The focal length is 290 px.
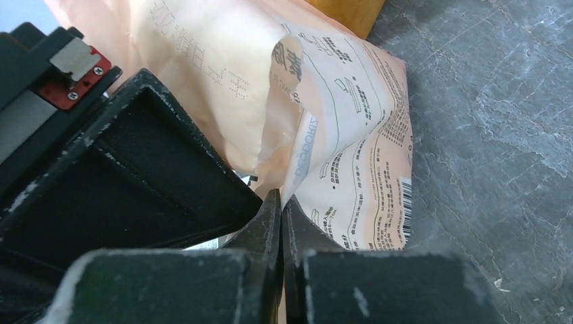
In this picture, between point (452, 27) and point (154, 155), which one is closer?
point (154, 155)

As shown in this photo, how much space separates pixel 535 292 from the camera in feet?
0.78

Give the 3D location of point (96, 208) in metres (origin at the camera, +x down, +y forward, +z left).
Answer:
(0.014, 0.086, 0.056)

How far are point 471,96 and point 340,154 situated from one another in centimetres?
18.9

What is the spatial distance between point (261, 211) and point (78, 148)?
0.06 metres

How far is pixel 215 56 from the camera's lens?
0.394 ft

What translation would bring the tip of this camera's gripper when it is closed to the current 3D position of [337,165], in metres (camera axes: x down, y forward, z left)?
(-0.016, 0.027, -0.034)

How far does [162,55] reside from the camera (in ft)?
0.42

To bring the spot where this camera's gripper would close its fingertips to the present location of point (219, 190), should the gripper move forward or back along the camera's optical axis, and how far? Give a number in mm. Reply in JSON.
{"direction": "back", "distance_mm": 31}

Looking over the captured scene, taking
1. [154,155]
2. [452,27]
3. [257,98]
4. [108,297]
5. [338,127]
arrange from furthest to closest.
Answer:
1. [452,27]
2. [338,127]
3. [257,98]
4. [154,155]
5. [108,297]

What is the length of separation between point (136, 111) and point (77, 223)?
0.04 m

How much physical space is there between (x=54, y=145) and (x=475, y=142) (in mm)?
311

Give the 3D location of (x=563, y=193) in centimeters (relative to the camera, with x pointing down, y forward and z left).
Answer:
(2.6, 24.0, -23.1)

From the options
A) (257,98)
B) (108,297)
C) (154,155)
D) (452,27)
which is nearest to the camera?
(108,297)

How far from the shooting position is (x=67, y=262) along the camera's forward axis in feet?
0.27

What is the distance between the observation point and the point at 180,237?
11.0 centimetres

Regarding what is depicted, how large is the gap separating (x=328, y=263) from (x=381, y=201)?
178mm

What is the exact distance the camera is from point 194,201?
0.364 ft

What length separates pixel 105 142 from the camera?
83 millimetres

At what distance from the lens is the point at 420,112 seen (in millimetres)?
298

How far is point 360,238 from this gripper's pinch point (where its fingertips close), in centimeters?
6.8

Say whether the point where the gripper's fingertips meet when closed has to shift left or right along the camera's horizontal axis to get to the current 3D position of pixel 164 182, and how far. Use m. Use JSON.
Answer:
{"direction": "left", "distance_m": 0.040}

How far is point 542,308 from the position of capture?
0.772 feet

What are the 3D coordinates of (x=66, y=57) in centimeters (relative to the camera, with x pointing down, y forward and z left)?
(-2.8, 7.6, 5.8)

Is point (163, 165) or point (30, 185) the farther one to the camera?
point (163, 165)

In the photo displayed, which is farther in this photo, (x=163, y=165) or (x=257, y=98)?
(x=257, y=98)

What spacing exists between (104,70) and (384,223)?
0.597 ft
